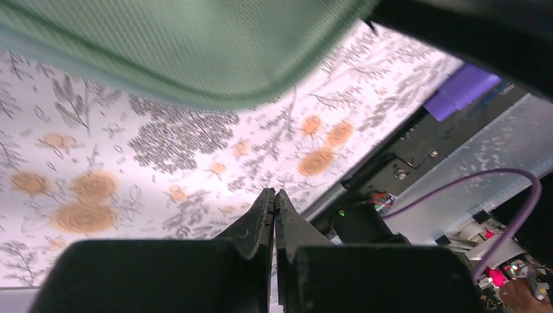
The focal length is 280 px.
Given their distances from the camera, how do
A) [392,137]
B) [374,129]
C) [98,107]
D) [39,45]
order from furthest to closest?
[392,137]
[374,129]
[98,107]
[39,45]

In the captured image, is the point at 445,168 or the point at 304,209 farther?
the point at 445,168

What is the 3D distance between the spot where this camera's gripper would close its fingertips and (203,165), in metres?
0.116

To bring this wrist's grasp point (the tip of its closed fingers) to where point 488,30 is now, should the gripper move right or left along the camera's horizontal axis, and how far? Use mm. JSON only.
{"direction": "right", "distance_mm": 59}

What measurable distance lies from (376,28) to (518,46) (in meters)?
0.154

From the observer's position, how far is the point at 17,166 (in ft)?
0.612

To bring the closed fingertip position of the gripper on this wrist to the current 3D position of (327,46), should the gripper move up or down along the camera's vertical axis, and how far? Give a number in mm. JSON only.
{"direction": "up", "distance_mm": 57}

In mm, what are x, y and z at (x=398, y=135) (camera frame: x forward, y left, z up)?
(322, -138, 28)

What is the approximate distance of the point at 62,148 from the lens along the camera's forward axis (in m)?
0.188

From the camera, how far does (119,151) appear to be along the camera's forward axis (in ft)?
0.674

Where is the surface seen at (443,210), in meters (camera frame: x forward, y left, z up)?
(0.569, -0.339, -0.104)

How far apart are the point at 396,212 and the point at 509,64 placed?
426 millimetres

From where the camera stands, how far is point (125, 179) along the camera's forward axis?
22.6cm

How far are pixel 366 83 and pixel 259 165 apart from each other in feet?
0.401

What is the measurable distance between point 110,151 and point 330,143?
0.637ft

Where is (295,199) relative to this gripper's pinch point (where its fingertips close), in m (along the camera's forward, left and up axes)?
(0.189, -0.024, -0.029)

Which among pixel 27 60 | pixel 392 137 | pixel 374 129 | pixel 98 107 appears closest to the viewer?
pixel 27 60

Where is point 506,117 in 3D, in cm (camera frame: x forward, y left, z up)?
(37.4, -30.8, 5.7)

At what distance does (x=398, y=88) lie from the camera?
26.3 centimetres

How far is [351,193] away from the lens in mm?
366

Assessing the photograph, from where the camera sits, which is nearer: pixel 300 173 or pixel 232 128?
pixel 232 128

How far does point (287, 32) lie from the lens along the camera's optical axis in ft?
0.293

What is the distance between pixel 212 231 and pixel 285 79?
26.3 centimetres

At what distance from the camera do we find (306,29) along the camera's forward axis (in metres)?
0.090

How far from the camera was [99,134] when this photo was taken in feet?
0.626

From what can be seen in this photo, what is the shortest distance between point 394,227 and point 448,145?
22.0 centimetres

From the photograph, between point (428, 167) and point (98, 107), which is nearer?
point (98, 107)
